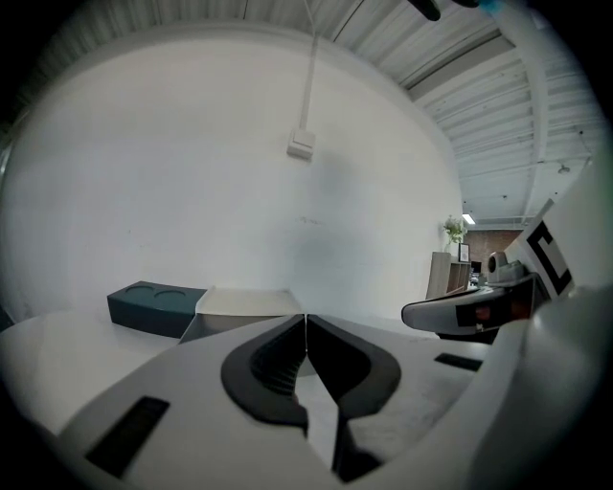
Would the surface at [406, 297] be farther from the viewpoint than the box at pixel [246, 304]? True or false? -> True.
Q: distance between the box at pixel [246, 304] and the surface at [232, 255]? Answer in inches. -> Around 6.1 inches.
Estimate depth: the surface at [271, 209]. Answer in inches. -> Around 17.2 inches.
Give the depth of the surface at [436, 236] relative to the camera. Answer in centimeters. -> Around 83.2 centimeters.
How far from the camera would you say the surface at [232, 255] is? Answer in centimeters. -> Around 40.0 centimeters.
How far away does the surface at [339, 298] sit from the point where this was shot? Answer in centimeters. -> Around 53.8 centimeters.
